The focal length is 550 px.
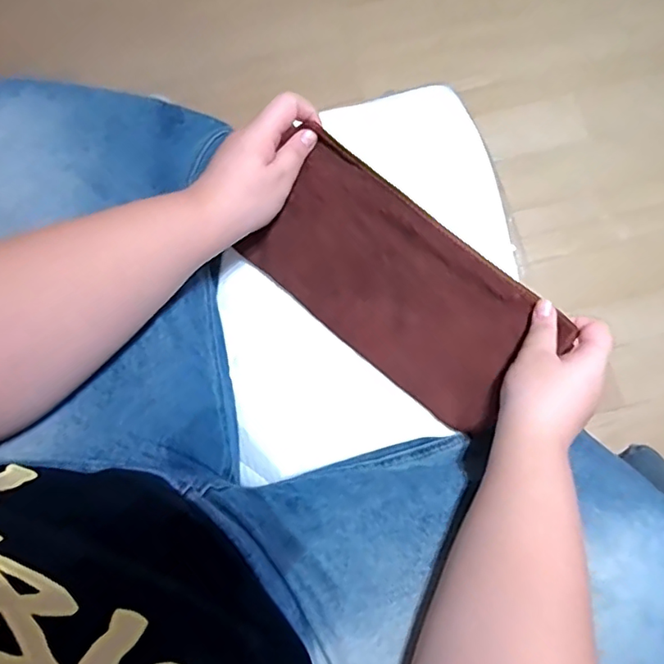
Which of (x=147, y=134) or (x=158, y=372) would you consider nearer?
(x=158, y=372)

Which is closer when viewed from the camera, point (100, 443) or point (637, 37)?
point (100, 443)

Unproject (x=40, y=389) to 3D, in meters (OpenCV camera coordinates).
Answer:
(-0.196, 0.039, 0.370)

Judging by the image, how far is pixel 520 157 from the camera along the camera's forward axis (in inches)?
43.14

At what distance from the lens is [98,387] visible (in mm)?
421

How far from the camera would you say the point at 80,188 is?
45.6cm

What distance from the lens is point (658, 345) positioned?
1.028 meters

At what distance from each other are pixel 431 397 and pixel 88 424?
288 millimetres

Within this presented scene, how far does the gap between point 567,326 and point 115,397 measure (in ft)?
1.247

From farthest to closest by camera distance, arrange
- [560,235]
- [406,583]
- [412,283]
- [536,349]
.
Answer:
[560,235]
[412,283]
[536,349]
[406,583]

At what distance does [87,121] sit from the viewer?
48.4 centimetres

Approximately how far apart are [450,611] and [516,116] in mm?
1032

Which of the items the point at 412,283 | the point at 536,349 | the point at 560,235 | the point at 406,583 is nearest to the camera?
the point at 406,583

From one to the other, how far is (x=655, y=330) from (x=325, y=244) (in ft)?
2.653

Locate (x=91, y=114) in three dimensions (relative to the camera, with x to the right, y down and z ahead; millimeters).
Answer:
(-216, -195, 493)

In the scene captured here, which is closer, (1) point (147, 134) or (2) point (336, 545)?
(2) point (336, 545)

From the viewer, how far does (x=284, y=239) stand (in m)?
0.514

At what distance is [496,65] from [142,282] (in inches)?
39.36

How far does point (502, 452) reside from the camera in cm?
41.0

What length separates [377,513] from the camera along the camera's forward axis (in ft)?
1.404

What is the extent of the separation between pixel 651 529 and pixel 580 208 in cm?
79.5

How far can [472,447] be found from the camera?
487 mm

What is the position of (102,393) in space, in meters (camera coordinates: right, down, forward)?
(-0.176, 0.047, 0.421)
